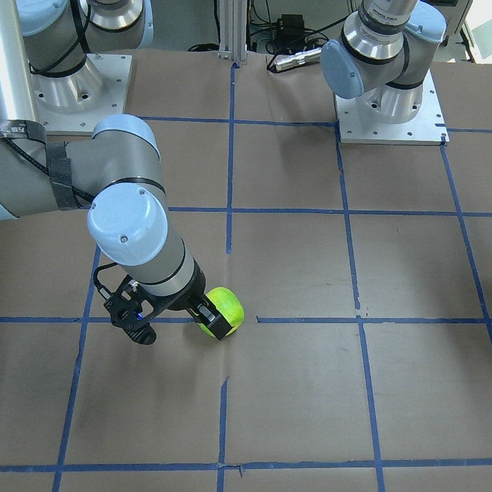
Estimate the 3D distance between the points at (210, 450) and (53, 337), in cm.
33.5
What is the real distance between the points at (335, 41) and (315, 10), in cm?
168.7
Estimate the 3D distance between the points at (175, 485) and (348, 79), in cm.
76.0
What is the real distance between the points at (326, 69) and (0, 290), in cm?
74.1
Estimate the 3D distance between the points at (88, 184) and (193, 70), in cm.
72.7
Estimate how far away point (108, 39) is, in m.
0.95
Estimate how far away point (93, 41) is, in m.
0.95
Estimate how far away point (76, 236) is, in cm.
92.6
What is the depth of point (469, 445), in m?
0.77
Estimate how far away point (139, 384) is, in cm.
79.5
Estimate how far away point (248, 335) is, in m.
0.84
